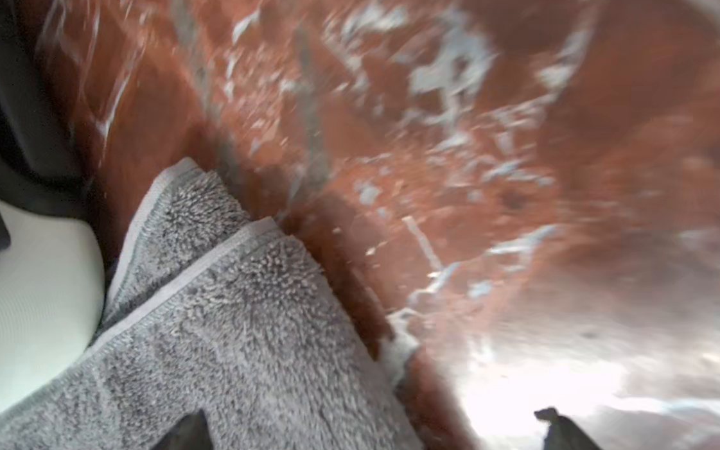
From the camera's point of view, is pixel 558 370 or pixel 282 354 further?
pixel 282 354

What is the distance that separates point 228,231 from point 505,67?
11.4 cm

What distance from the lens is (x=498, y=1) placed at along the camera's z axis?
11.9 cm

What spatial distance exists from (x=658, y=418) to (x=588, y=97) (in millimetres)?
89

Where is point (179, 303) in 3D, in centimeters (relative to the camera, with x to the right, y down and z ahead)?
(-7.3, 2.9, 18.1)

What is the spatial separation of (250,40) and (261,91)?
0.71 inches

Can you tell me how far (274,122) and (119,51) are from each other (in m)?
0.085

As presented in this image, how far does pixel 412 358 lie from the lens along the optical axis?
0.160 metres

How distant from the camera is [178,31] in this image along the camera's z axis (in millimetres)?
170

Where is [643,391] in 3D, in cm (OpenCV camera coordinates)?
(8.2, 4.5, 12.9)

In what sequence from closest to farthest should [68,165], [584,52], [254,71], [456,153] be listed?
[584,52]
[456,153]
[254,71]
[68,165]

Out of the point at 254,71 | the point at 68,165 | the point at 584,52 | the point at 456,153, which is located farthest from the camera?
the point at 68,165

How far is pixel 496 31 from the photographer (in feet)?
0.398

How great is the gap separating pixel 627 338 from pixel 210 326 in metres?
0.145

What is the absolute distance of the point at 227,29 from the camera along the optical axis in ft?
0.525

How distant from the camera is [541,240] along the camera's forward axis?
5.14 inches

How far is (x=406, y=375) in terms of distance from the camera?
6.40 inches

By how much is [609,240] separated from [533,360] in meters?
0.043

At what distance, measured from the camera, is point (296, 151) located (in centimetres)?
16.0

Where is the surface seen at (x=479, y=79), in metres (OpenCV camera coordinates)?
(0.036, -0.041, 0.126)

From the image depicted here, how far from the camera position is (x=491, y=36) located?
0.122m

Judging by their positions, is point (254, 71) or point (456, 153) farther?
point (254, 71)
